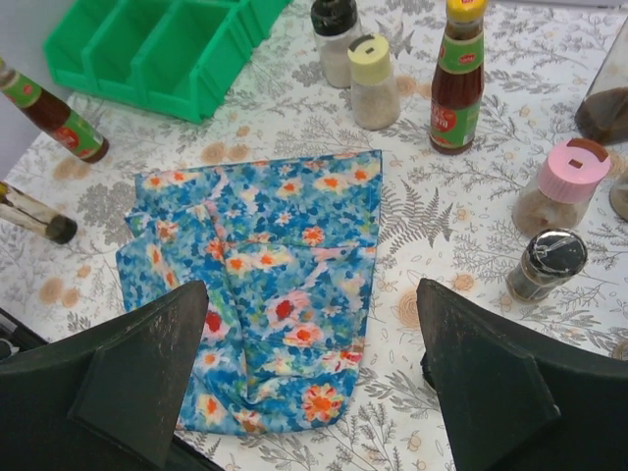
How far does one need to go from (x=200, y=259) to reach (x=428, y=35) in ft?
1.494

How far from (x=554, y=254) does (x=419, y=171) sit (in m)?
0.211

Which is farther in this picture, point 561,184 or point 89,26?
point 89,26

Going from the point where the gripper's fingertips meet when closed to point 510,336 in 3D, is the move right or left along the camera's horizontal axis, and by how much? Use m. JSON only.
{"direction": "right", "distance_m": 0.047}

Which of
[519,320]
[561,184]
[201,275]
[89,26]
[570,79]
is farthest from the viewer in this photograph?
[89,26]

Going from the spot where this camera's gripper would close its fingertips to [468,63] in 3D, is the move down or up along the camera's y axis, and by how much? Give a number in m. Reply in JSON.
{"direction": "up", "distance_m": 0.184}

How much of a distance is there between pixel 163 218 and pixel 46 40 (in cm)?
46.7

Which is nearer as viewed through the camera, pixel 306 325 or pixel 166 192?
pixel 306 325

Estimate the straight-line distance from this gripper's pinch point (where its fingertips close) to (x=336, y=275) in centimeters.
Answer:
27.8

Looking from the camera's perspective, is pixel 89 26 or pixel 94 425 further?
pixel 89 26

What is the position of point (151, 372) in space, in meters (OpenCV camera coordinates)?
(-0.042, 0.034, 0.098)

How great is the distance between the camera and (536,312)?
38.1 centimetres

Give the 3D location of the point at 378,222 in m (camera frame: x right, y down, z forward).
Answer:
(0.075, -0.021, 0.456)

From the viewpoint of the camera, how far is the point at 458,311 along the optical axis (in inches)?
4.23

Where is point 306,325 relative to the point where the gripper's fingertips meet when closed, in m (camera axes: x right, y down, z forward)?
(-0.007, 0.074, 0.270)

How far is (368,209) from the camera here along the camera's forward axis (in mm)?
466

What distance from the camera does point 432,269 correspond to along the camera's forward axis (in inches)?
16.67

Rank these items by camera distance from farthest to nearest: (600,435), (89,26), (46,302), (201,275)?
1. (89,26)
2. (46,302)
3. (201,275)
4. (600,435)

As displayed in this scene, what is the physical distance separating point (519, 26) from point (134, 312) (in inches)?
24.55

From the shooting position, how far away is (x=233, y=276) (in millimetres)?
468

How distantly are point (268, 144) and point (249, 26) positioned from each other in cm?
21.0

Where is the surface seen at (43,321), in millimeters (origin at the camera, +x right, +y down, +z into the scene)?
(-374, 112, 526)

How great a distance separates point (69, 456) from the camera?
0.227 feet

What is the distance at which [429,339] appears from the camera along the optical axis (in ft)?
0.438

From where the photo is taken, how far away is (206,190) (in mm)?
533

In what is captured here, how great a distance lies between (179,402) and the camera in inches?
4.64

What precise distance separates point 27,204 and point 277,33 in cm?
46.0
